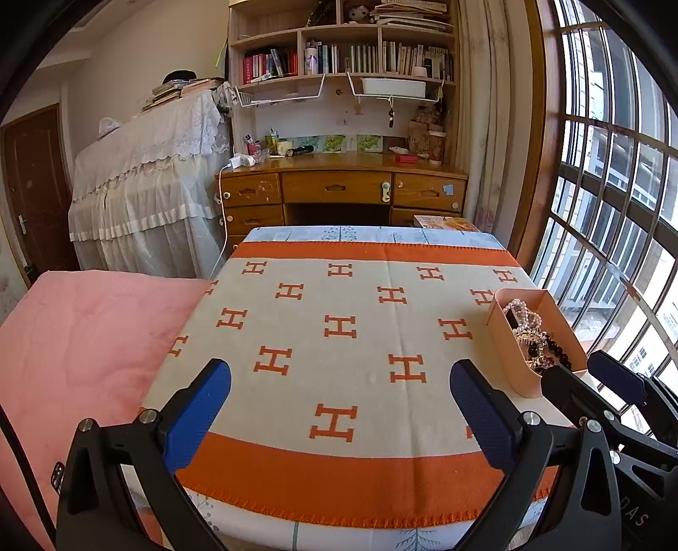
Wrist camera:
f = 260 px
1. Locate the wooden desk with one point.
(339,191)
2. For my depth test, please say which of pixel (502,275) and pixel (171,202) is the farther object.
Pixel (171,202).
3. Distance of pixel (175,347) from the lens?
34.1cm.
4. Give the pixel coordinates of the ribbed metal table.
No ribbed metal table visible.
